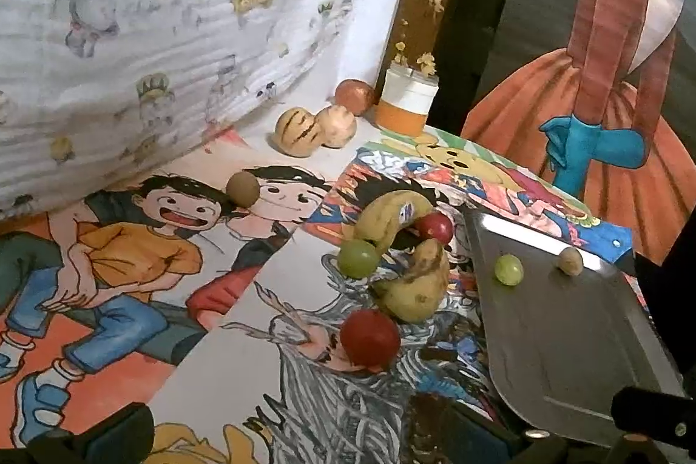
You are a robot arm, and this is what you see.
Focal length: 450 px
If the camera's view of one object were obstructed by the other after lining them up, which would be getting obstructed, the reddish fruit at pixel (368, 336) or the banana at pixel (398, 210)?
the banana
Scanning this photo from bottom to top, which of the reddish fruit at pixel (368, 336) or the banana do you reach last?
the banana
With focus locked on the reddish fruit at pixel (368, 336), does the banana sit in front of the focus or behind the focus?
behind the focus
